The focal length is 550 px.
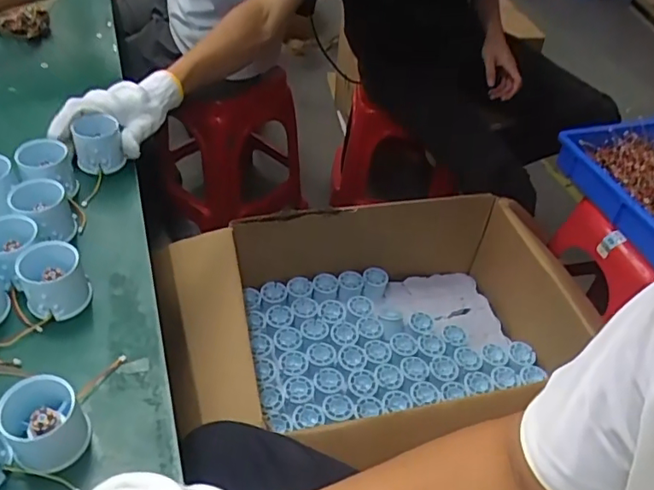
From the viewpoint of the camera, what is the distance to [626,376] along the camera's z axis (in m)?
0.328

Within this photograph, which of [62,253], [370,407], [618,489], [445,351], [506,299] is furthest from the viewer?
[506,299]

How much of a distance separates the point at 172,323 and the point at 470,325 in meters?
0.653

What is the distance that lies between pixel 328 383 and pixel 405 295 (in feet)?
1.044

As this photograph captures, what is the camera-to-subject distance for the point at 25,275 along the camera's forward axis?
0.492 meters

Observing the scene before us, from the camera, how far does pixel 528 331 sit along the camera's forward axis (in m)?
1.533

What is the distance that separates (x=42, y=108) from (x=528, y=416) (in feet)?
2.389

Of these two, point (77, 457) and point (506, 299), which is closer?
point (77, 457)

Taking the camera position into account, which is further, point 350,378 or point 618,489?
point 350,378

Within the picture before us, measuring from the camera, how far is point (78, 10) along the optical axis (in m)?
0.952

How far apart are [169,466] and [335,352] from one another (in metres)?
0.676

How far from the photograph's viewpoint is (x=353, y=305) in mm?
1179

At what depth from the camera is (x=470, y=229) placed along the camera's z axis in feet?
3.968

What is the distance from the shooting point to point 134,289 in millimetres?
537

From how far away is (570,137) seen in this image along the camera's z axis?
1.195m

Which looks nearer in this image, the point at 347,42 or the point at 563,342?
the point at 347,42

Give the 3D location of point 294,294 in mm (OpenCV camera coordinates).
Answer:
(-69, 106, 1188)

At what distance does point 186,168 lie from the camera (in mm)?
1872

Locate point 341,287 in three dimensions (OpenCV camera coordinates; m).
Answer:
(0.033, 0.093, 1.216)

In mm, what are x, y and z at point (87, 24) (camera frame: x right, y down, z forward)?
(-408, -376, 942)

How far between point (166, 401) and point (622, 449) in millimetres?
337

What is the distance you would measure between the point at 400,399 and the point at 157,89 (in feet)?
2.218

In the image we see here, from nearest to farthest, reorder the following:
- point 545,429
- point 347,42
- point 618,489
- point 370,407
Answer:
point 618,489 < point 545,429 < point 370,407 < point 347,42
